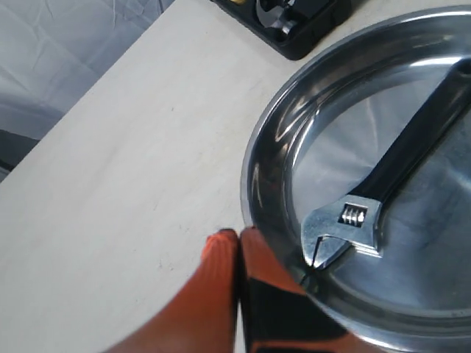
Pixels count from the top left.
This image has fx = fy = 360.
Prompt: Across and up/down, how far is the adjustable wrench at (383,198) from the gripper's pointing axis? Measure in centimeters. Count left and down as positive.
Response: (-9.8, 3.8)

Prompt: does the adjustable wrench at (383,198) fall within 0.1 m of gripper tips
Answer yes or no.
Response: no

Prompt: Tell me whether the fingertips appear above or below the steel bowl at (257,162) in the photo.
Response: below

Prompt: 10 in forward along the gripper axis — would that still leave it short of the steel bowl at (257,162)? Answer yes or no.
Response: no

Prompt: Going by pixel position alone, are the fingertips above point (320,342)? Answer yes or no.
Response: yes

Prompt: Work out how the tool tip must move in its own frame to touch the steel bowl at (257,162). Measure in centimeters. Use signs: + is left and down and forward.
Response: (-1.7, 2.8, 16.2)

